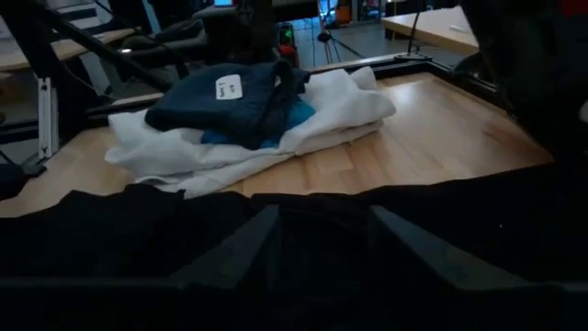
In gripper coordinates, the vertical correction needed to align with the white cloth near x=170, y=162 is 60 mm down.
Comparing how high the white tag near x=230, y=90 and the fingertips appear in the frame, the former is higher.
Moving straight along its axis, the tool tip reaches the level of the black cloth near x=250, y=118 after 246 mm.
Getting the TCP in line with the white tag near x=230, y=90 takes 99 mm to the left and 9 mm up.
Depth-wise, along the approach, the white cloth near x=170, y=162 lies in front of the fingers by 226 mm.
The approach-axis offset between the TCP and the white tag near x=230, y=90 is 320 mm.
